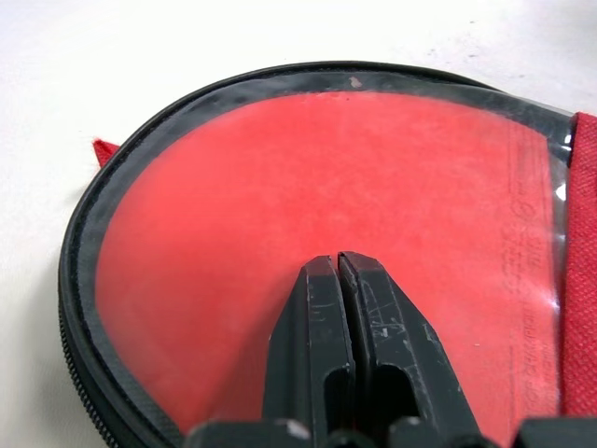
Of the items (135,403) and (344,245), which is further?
(344,245)

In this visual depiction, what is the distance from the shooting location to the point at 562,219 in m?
0.118

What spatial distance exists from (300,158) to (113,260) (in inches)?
2.86

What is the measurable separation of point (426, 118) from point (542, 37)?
143 millimetres

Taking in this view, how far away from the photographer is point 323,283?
0.267ft

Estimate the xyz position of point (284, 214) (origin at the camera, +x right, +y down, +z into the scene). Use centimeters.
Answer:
(-0.5, -0.4, 12.2)

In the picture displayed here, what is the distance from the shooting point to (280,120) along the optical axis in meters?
0.150

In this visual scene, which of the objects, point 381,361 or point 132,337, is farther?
point 132,337

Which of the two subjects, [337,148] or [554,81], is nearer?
[337,148]

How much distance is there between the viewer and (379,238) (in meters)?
0.117

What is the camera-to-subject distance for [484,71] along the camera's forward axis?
210 millimetres

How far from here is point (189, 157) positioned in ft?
0.449

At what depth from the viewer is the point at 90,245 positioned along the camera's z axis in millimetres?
110

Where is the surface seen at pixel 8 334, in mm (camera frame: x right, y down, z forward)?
(-93, 35, 116)

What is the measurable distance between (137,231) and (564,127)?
169 millimetres

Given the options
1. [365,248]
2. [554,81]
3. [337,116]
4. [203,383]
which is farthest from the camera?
[554,81]

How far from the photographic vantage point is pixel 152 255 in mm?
112

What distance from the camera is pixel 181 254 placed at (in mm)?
113

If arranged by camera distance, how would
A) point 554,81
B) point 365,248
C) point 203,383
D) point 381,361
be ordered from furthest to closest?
point 554,81 → point 365,248 → point 203,383 → point 381,361

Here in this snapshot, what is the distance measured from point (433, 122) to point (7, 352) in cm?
17.1

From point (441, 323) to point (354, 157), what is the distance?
69mm

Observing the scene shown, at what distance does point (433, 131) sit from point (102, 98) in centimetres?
17.4

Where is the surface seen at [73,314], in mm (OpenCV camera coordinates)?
(-57, 22, 92)
